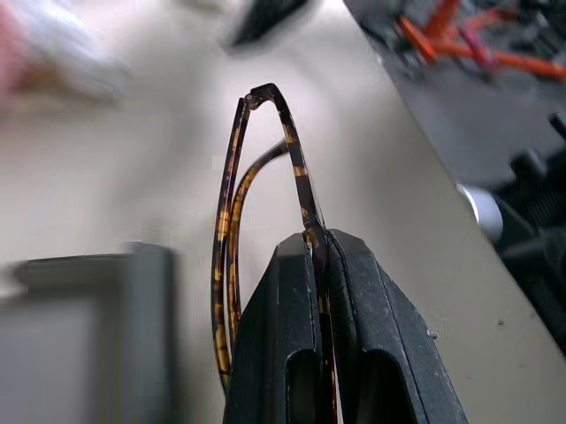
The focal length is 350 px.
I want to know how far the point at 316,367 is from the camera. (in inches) Depth: 2.4 inches.
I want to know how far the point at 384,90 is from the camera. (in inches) Depth: 10.4 inches.
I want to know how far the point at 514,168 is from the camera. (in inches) Depth: 20.6 inches.
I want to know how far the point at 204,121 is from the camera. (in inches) Depth: 8.6 inches.
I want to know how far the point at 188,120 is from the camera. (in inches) Depth: 8.5 inches.
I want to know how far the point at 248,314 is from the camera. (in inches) Depth: 2.7 inches.
